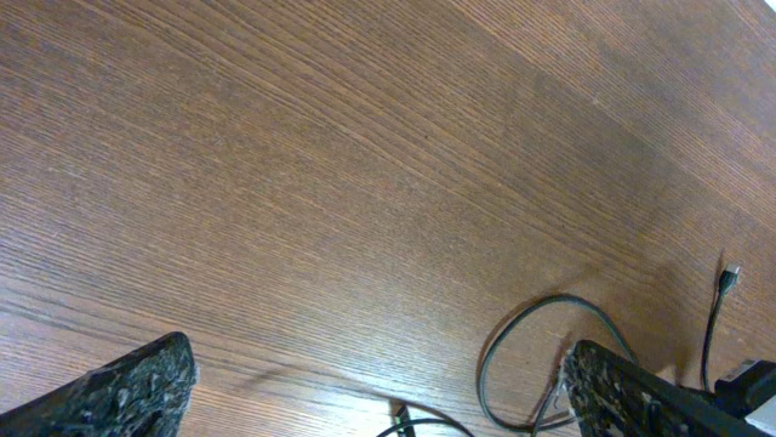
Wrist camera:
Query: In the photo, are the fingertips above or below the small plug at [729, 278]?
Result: below
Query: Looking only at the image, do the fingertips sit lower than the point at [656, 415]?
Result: no
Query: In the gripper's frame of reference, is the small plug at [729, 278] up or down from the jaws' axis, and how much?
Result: down 5.2 in
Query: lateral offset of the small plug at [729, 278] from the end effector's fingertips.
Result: right 12.2 in
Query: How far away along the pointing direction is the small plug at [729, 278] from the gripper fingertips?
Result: 8.8 in
